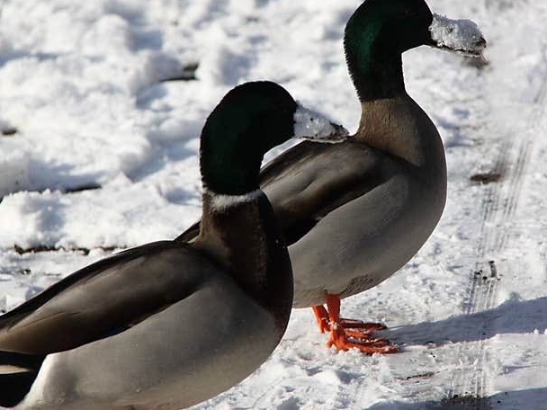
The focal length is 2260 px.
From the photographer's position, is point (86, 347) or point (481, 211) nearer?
point (86, 347)

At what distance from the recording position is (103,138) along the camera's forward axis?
38.4 ft

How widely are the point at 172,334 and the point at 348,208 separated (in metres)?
1.80

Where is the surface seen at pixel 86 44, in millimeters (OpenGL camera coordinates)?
(-1109, 955, -13426)

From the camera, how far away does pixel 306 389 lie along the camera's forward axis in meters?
7.88

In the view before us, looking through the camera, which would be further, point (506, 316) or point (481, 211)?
point (481, 211)

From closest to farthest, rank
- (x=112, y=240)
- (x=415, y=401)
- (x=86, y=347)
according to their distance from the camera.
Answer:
(x=86, y=347), (x=415, y=401), (x=112, y=240)

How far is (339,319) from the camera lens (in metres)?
8.47

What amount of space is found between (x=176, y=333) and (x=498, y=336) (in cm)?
230

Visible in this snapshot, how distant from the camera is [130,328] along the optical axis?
6504 mm

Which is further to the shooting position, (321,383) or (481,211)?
(481,211)

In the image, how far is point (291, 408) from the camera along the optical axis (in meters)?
7.55

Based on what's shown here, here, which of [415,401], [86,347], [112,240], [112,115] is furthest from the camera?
[112,115]

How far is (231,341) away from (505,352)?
1.95 metres

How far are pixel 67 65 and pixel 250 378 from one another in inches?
204

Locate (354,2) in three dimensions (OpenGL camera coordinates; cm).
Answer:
(52, 131, -1451)

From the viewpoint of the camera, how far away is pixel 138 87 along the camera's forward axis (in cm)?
1273

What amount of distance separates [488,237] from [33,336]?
3868mm

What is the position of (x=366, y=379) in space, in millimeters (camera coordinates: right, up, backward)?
(332, -623, -8027)

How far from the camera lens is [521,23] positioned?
14047mm

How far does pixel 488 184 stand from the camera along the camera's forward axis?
35.5 ft

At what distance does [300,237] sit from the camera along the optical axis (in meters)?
8.09

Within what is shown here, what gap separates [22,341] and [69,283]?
1.35 feet
